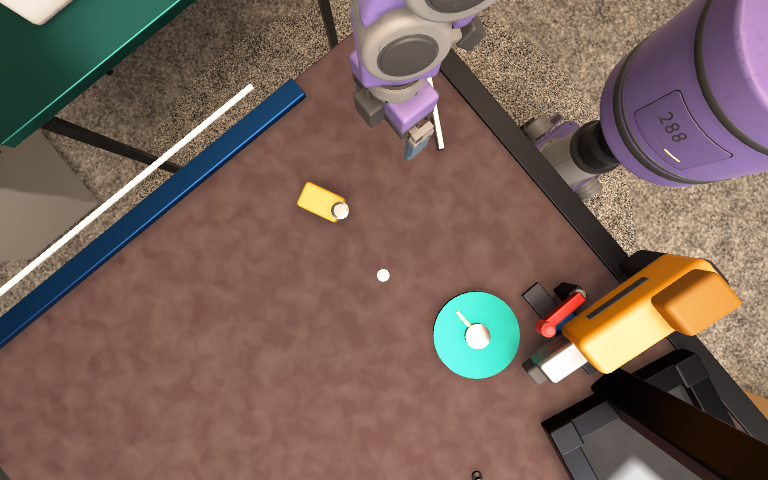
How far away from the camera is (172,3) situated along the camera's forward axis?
0.730 meters

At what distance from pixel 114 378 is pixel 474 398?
76.2 centimetres

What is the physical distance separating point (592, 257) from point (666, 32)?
42.5 cm

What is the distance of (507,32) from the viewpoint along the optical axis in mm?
1493

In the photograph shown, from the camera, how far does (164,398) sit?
61.3 cm

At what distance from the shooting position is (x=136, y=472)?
610 mm

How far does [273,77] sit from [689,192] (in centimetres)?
220.0

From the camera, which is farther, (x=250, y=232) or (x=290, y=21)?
(x=290, y=21)

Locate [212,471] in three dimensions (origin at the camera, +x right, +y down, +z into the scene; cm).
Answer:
(-36.0, 48.6, 61.1)

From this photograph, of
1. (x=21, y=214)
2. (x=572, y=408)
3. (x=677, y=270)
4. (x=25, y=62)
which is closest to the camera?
(x=677, y=270)

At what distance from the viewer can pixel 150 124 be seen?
147.7 centimetres

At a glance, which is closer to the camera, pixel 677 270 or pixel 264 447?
pixel 677 270

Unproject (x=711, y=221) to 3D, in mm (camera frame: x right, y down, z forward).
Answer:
(1666, -94, 1479)

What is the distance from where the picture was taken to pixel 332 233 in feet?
2.037

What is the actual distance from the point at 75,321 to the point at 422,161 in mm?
811

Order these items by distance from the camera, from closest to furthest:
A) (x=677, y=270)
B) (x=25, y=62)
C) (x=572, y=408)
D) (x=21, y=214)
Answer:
(x=677, y=270)
(x=572, y=408)
(x=25, y=62)
(x=21, y=214)

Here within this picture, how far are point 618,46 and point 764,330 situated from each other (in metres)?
1.620

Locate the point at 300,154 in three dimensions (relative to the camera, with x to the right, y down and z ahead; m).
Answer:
(-0.179, -0.183, 0.624)

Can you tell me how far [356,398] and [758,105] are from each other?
807 millimetres

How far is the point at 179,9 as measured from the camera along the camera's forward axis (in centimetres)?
74.8

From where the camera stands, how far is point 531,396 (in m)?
0.616

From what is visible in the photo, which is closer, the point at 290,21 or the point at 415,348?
the point at 415,348

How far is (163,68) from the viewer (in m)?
1.483
